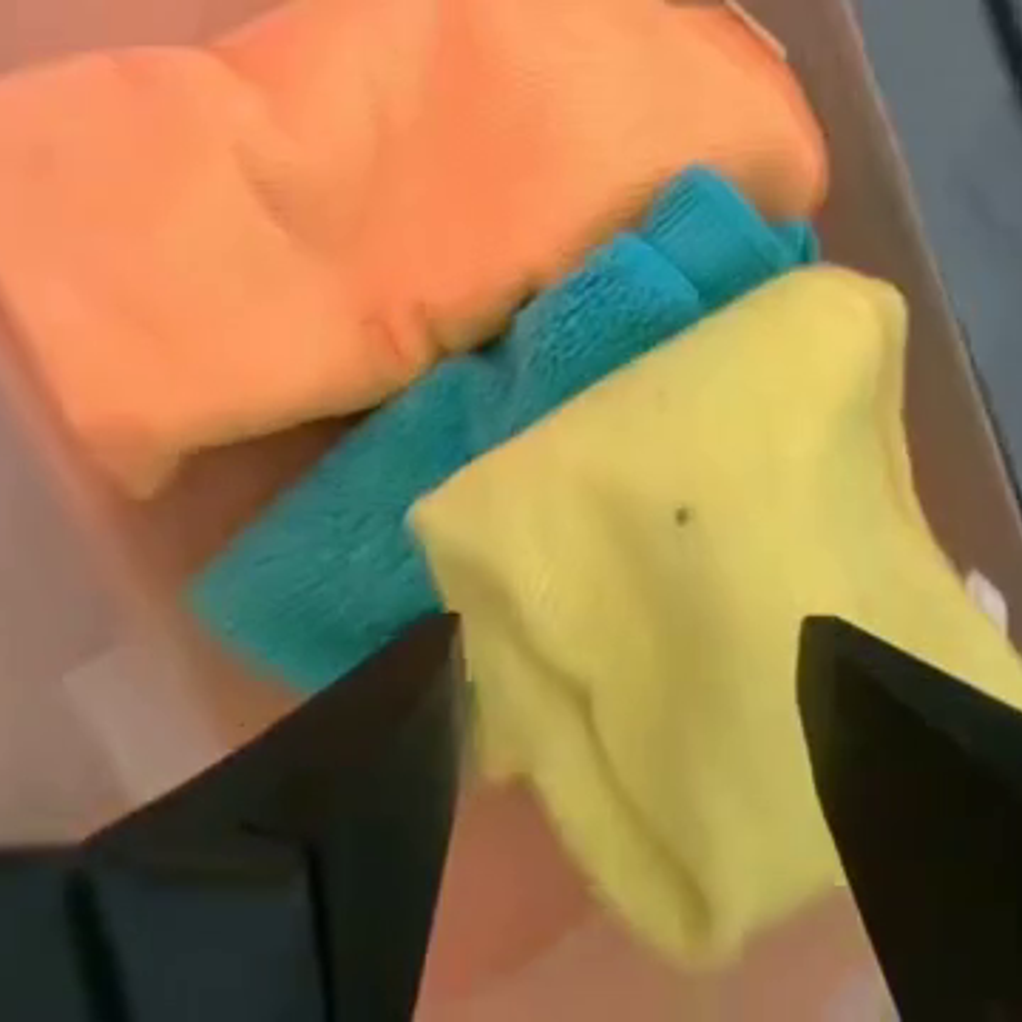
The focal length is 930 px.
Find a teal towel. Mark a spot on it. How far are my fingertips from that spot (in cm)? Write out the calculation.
Where the fingertips would meet: at (650, 670), depth ≈ 10.9 cm
Teal towel: at (313, 586), depth ≈ 18.0 cm
Forward = object depth - fingertip depth = 18.0 - 10.9 = 7.1 cm
Right of the fingertips ≈ -5.9 cm
Down from the fingertips ≈ -0.4 cm
Straight-line distance = sqrt(forward^2 + right^2 + down^2) = sqrt(7.1^2 + (-5.9)^2 + (-0.4)^2) = 9.2 cm
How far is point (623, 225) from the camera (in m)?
0.19
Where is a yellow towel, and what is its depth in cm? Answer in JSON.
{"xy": [691, 515], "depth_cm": 15.1}
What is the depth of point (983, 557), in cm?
23.6
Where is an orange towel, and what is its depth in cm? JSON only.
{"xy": [273, 208], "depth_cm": 17.5}
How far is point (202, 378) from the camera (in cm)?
16.8
